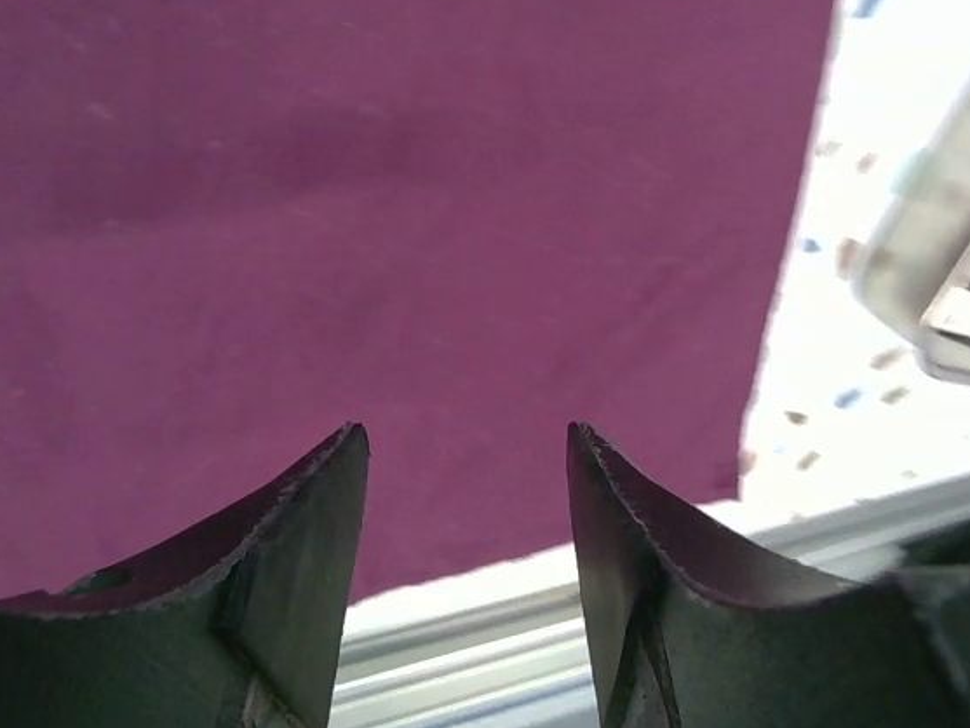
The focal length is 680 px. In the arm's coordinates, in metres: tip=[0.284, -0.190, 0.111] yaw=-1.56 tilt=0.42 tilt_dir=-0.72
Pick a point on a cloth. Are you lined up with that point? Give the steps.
Cloth: at (434, 171)
Going straight down, the gripper lands at: (397, 256)
Error right in the image ≈ 0.014 m
Error up in the image ≈ 0.028 m
Image right, in the arm's axes = (cos(yaw), sin(yaw)) = (cos(-1.56), sin(-1.56)) = (0.011, -1.000)
Image up, in the arm's axes = (-sin(yaw), cos(yaw)) = (1.000, 0.011)
Move = error right × image right + error up × image up = 0.014 × (0.011, -1.000) + 0.028 × (1.000, 0.011) = (0.028, -0.014) m
New position = tip + move = (0.284, -0.190) + (0.028, -0.014) = (0.312, -0.204) m
Distance to move = √(0.028² + (-0.014)²) = 0.031 m
Lined up (within 0.02 m)? 0.031 ≥ 0.02, so no
